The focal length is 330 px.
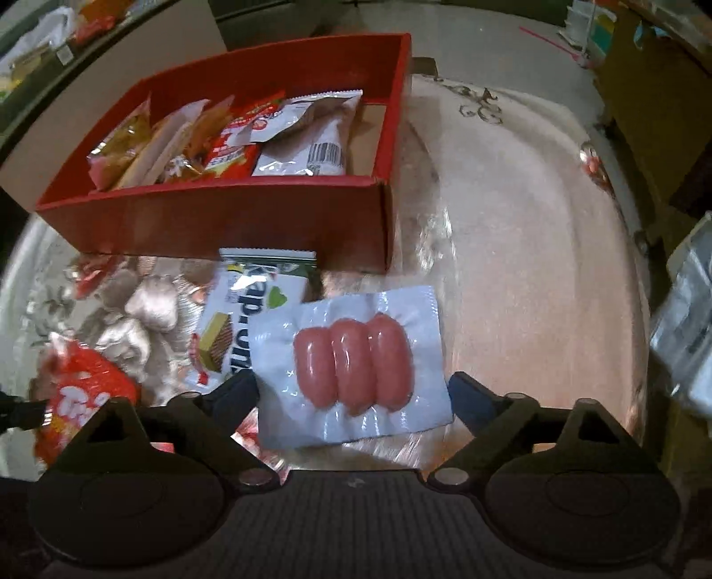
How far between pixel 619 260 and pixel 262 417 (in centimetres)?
23.3

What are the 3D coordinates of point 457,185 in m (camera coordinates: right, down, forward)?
(0.068, -0.077, 0.203)

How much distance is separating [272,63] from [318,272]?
0.203 m

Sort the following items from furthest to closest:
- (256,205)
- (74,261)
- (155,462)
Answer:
(74,261), (256,205), (155,462)

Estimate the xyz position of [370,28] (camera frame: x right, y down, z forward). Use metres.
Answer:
(0.061, -1.037, 0.946)

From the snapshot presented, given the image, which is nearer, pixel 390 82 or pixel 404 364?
pixel 404 364

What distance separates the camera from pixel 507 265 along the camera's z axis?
6.91 inches

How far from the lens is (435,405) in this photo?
147mm

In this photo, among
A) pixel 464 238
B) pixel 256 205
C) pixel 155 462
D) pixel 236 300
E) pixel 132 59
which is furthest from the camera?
pixel 132 59

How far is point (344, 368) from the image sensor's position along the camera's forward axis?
0.483ft

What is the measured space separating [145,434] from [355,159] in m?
0.211

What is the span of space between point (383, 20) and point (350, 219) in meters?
1.404

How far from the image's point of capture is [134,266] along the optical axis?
208 mm

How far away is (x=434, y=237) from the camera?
0.617 feet

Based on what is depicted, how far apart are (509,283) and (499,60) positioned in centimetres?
102.5

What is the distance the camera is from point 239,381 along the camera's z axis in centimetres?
11.5

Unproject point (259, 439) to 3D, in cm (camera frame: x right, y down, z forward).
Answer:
(-4.4, 6.3, 13.9)

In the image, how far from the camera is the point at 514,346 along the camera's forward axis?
157 mm

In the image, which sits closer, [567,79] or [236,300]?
[236,300]

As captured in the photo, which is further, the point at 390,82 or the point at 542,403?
the point at 390,82

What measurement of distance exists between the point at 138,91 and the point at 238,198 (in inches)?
10.51

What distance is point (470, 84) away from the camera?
0.272m

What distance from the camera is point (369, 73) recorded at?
230mm
